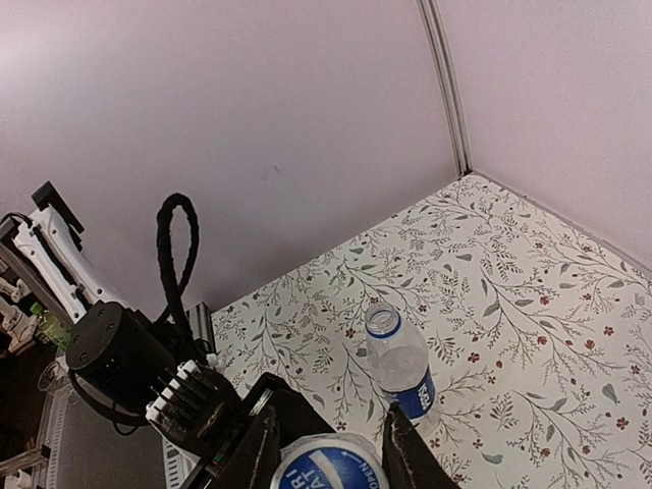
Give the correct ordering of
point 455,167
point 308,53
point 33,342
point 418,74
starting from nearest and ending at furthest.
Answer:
point 308,53 → point 418,74 → point 455,167 → point 33,342

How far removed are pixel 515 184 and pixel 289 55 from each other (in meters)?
0.552

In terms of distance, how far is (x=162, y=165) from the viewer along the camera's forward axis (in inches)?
23.51

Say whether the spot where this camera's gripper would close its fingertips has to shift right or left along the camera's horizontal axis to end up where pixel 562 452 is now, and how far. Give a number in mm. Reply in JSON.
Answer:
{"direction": "right", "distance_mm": 278}

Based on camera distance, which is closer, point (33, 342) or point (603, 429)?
point (603, 429)

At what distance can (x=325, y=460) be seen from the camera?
0.239 ft

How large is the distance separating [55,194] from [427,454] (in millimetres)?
428

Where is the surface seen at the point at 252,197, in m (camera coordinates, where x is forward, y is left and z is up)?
(0.697, 0.153, 0.093)

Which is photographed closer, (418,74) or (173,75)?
(173,75)

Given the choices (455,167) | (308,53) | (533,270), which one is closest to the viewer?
(533,270)

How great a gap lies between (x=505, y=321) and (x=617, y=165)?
1.035ft

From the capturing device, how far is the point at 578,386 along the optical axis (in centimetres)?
34.5

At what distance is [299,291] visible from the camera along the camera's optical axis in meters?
0.690

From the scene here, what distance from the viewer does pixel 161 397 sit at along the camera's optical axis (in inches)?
4.65

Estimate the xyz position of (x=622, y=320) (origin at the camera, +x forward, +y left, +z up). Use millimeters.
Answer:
(375, -437, -115)

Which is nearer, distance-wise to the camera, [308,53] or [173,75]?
[173,75]

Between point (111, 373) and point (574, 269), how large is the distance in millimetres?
626

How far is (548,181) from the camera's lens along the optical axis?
58.8cm

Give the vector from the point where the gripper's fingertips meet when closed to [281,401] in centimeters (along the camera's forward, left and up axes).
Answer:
(9.1, 2.7, -3.9)

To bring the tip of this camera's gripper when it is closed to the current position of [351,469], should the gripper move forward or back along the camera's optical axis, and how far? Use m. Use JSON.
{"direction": "back", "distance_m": 0.022}

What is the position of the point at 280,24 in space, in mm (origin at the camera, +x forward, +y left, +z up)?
(553, 86, 402)

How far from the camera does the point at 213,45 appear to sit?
529 mm

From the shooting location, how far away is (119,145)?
54.7 centimetres

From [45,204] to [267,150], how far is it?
437mm

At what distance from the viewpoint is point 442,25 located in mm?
625

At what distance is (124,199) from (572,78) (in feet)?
2.704

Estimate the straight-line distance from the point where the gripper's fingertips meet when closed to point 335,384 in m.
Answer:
0.435
